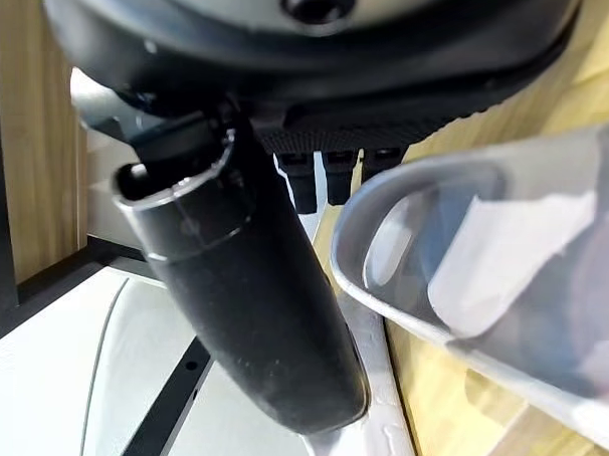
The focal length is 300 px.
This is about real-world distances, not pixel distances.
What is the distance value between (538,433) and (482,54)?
0.13 meters

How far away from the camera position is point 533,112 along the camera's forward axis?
155mm

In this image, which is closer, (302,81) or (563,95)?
(302,81)

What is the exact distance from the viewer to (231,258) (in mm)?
59

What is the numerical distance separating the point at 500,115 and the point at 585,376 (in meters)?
0.14

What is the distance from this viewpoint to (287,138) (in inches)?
2.64

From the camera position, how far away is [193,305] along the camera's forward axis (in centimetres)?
6.3

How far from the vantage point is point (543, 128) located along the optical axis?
0.474ft

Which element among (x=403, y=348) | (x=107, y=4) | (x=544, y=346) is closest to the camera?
(x=107, y=4)

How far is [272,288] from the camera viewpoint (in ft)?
0.21

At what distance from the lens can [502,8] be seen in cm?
3.8

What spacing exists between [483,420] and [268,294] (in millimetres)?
122

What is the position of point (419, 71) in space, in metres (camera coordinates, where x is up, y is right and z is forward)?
(0.024, 0.017, 0.047)

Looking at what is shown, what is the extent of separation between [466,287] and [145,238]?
0.14 metres

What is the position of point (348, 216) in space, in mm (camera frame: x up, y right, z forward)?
(6, 22, 154)

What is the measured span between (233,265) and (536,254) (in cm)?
12.0

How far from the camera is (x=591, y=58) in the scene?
0.13 meters

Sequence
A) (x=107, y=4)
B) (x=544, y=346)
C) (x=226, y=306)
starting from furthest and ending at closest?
(x=544, y=346), (x=226, y=306), (x=107, y=4)

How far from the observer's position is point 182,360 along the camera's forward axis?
0.32m

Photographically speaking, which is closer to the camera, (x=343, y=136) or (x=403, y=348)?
(x=343, y=136)

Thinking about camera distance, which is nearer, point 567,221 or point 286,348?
point 286,348

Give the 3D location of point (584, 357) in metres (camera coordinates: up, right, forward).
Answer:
(-0.041, 0.088, 0.094)

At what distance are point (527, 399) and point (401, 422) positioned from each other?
0.294 ft
